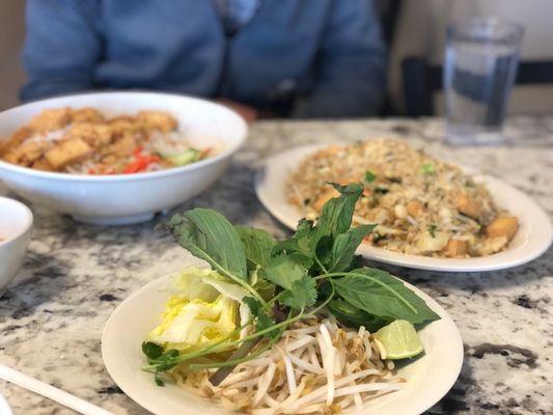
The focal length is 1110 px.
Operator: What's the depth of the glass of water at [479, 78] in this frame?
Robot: Roughly 109.3 cm.
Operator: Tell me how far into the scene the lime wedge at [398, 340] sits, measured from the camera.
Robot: 67.9 cm, roughly.
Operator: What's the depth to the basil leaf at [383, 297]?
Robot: Looks like 68.1 cm.
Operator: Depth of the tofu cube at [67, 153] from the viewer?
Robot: That's 86.2 cm.
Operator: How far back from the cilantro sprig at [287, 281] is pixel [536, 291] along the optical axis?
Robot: My estimate is 13.0 cm.
